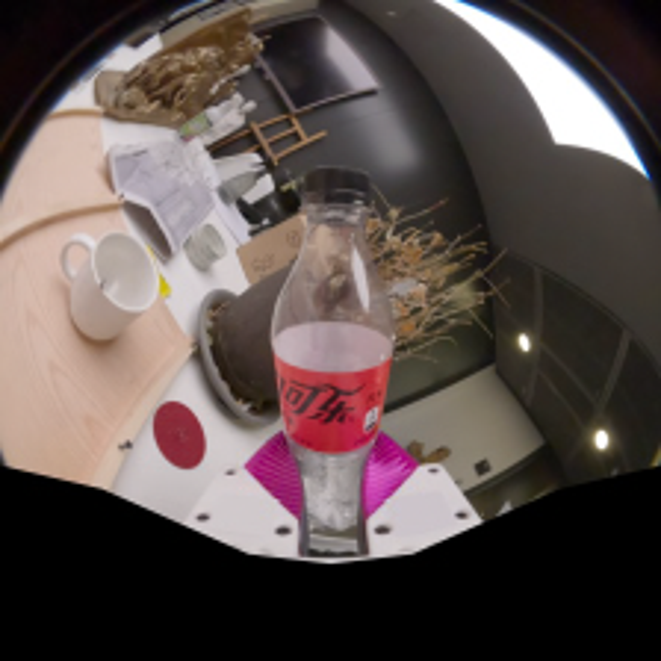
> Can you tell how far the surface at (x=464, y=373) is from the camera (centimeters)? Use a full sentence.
From the viewpoint of this photo, the surface at (x=464, y=373) is 367.4 centimeters away.
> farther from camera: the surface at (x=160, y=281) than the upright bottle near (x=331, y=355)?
Yep
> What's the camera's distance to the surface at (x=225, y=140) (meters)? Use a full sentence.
The distance between the lens and the surface at (x=225, y=140) is 1.729 meters.
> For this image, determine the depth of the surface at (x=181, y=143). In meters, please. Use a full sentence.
Looking through the camera, the surface at (x=181, y=143) is about 0.486 meters away.
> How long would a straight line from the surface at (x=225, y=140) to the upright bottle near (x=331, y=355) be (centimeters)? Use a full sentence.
As the crow flies, the surface at (x=225, y=140) to the upright bottle near (x=331, y=355) is 259.4 centimeters.
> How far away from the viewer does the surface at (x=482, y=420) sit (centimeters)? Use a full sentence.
From the lens, the surface at (x=482, y=420) is about 305.3 centimeters away.
